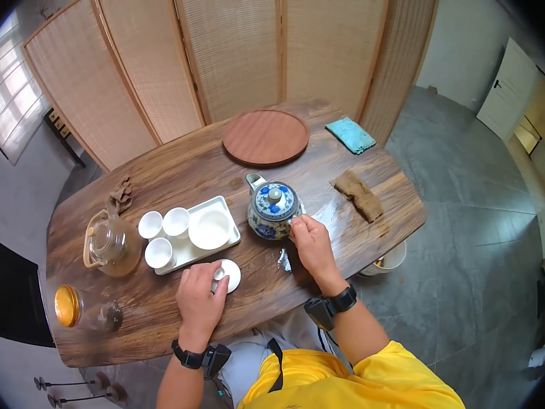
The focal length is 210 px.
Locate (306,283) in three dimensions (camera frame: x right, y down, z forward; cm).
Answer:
(6.9, 15.7, 39.3)

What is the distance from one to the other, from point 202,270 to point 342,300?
0.25 m

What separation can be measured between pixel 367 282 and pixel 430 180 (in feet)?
3.67

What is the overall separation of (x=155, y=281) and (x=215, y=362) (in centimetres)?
22.0

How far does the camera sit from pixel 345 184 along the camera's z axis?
1.645ft

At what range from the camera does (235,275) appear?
0.39 metres

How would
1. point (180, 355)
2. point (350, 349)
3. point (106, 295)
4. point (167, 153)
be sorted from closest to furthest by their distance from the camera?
point (180, 355)
point (350, 349)
point (106, 295)
point (167, 153)

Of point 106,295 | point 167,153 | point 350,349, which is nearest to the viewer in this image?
point 350,349

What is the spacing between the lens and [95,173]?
1.55 metres

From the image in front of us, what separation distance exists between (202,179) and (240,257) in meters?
0.24

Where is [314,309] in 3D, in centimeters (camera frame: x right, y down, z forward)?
(7.3, 17.7, 31.9)

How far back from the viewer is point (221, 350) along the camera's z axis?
0.30 meters

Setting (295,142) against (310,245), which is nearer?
(310,245)

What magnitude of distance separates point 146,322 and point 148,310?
3.0cm

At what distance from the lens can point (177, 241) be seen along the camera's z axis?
43.2 cm

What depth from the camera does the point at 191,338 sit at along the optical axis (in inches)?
10.93

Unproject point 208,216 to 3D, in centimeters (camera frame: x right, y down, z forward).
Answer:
(-12.9, 2.4, 40.9)

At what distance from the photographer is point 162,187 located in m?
0.52

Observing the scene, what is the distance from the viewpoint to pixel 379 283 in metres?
1.07

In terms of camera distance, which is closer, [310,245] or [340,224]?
[310,245]

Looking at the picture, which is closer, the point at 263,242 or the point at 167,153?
the point at 263,242

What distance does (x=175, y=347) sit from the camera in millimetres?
276

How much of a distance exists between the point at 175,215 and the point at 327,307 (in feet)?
1.14
